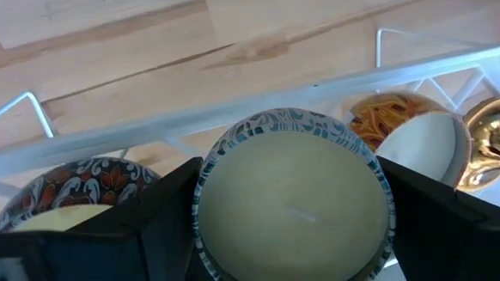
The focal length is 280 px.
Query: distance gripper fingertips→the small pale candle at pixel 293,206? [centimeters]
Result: My estimate: 2.6cm.
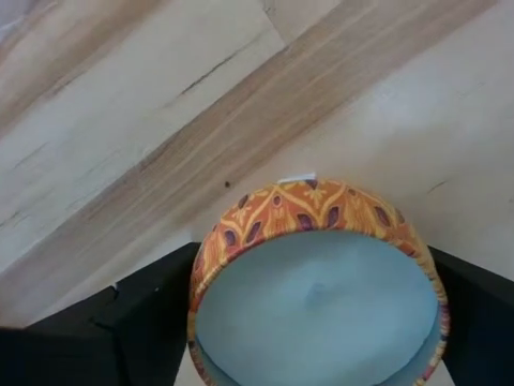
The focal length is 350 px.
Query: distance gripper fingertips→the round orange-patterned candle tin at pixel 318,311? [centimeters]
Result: My estimate: 2.4cm.
